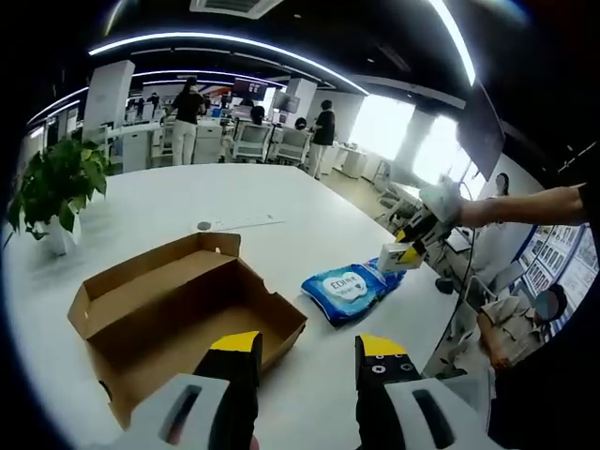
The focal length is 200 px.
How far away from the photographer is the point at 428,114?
2.998 m

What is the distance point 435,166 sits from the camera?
330.1 centimetres

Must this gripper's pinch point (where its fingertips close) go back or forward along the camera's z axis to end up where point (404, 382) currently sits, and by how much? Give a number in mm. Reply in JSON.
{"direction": "back", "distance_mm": 68}

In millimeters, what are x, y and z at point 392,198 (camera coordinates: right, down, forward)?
(1072, -570, 2333)

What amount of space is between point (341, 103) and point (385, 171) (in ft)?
7.581

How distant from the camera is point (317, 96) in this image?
4.769 metres

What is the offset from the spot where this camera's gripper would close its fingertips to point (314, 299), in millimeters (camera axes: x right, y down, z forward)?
(14, 63, 258)

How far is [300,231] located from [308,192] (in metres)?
0.347

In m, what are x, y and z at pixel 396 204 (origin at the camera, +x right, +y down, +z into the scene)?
(1.009, -0.438, 2.099)

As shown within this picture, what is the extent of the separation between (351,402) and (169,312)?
31.8cm

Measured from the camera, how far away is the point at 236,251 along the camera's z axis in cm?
31.7

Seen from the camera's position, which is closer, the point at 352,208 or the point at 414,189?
the point at 352,208

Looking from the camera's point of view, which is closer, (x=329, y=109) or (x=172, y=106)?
(x=172, y=106)

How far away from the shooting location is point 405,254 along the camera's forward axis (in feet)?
1.260

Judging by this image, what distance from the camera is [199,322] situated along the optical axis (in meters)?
0.279

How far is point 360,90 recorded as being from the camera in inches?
145.54

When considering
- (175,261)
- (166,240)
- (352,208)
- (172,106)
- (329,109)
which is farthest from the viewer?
(329,109)

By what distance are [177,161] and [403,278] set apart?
108.97 inches

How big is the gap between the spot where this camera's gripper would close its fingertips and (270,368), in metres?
0.207

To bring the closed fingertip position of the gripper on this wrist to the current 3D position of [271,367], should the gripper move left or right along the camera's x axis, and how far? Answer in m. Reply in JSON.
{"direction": "left", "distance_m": 0.056}

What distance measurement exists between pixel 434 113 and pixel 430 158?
41.77 inches

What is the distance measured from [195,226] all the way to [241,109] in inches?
116.46

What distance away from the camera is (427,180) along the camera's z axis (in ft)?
11.513

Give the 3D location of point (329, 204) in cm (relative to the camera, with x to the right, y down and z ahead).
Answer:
(9.0, -16.4, 84.4)

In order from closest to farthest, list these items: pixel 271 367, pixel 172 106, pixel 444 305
1. pixel 271 367
2. pixel 444 305
3. pixel 172 106

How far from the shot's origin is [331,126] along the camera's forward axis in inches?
108.78
